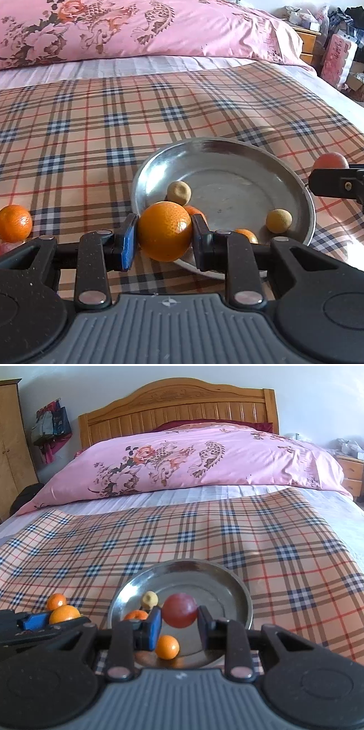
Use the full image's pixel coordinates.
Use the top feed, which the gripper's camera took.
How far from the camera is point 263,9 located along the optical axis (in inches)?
73.20

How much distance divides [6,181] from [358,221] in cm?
47.6

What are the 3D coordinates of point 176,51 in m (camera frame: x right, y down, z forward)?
(-0.014, -0.410, 0.774)

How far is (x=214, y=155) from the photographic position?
1.190ft

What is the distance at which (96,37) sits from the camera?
0.67 m

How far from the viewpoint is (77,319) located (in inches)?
2.10

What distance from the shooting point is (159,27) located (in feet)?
2.43

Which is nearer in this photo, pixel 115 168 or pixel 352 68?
pixel 115 168

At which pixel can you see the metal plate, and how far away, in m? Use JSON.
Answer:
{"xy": [223, 151], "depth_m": 0.365}

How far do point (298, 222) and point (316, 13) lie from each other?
101.82 inches

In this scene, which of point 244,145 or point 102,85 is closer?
point 244,145

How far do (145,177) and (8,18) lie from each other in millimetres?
719

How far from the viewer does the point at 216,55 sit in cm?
82.0

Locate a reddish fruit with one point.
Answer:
(8, 248)

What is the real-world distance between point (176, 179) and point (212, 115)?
0.538 feet

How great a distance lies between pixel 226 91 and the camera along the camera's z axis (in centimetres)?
52.4

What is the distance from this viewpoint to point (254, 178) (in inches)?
13.83

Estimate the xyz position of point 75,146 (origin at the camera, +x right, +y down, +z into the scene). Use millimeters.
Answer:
(-156, -51, 370)

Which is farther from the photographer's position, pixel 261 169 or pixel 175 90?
pixel 175 90
